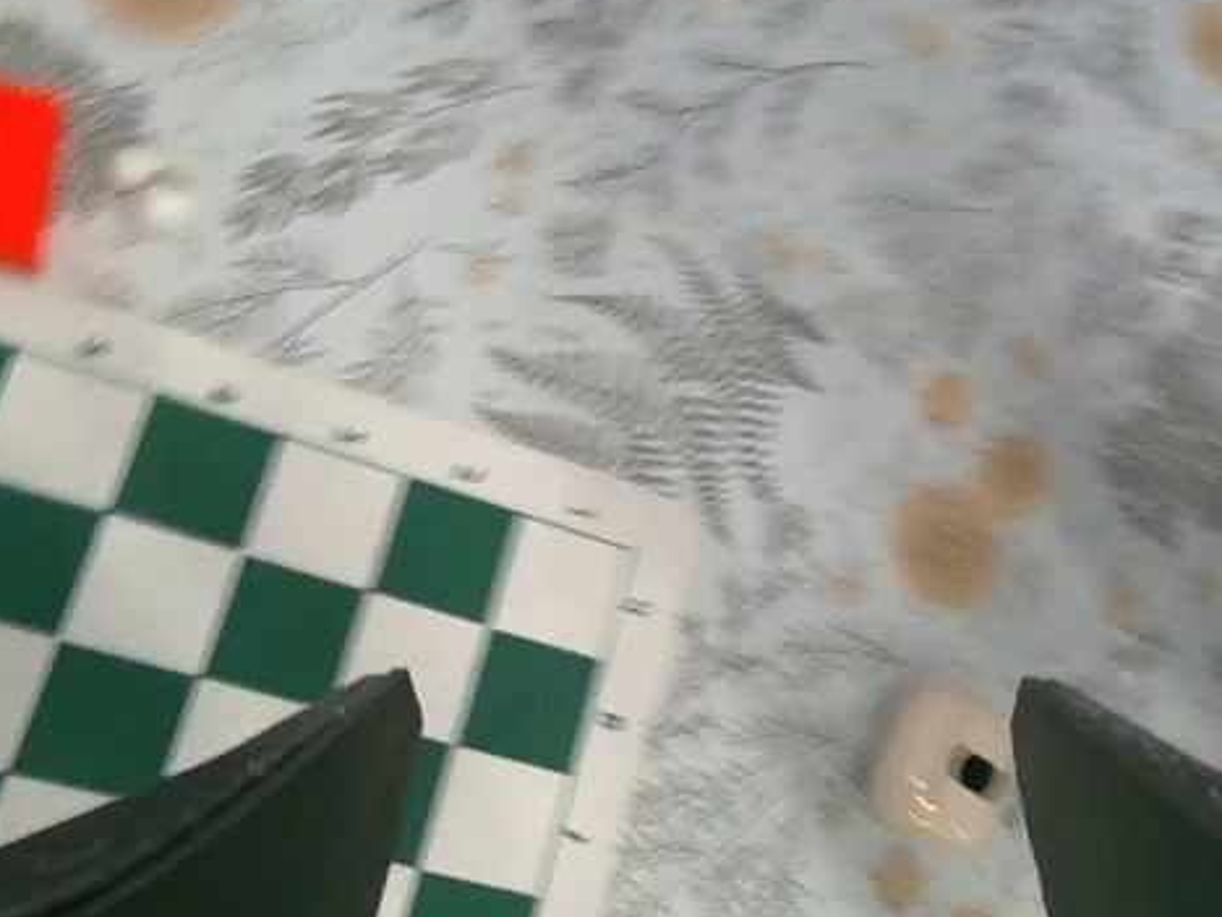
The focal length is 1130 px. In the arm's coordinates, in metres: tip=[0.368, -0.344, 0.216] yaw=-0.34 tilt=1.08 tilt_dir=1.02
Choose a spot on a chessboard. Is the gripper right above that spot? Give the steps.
Chessboard: pixel (24, 539)
Going straight down, the gripper lands at: (473, 727)
Error right in the picture ~ -0.124 m
Error up in the picture ~ 0.050 m
Picture right, in the arm's axes = (cos(yaw), sin(yaw)) = (cos(-0.34), sin(-0.34)) = (0.943, -0.333)
Picture up, in the arm's axes = (-sin(yaw), cos(yaw)) = (0.333, 0.943)
Move = error right * picture right + error up * picture up = -0.124 * (0.943, -0.333) + 0.050 * (0.333, 0.943) = (-0.100, 0.088) m
New position = tip + move = (0.368, -0.344) + (-0.100, 0.088) = (0.268, -0.256) m
Distance to move = sqrt((-0.100)**2 + 0.088**2) = 0.133 m
Lined up (within 0.02 m)? 0.133 >= 0.02, so no
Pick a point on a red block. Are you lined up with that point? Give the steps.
Red block: pixel (1, 147)
Going straight down, the gripper lands at: (473, 727)
Error right in the picture ~ -0.138 m
Error up in the picture ~ 0.159 m
Picture right, in the arm's axes = (cos(yaw), sin(yaw)) = (cos(-0.34), sin(-0.34)) = (0.943, -0.333)
Picture up, in the arm's axes = (-sin(yaw), cos(yaw)) = (0.333, 0.943)
Move = error right * picture right + error up * picture up = -0.138 * (0.943, -0.333) + 0.159 * (0.333, 0.943) = (-0.077, 0.196) m
New position = tip + move = (0.368, -0.344) + (-0.077, 0.196) = (0.291, -0.148) m
Distance to move = sqrt((-0.077)**2 + 0.196**2) = 0.211 m
Lined up (within 0.02 m)? 0.211 >= 0.02, so no
